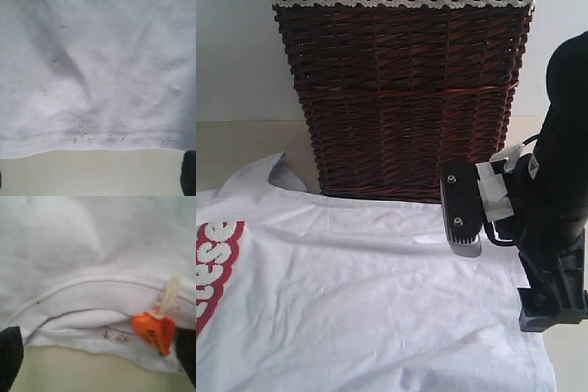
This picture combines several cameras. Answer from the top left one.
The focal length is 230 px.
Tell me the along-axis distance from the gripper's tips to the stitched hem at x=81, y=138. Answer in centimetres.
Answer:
Around 10.4 cm
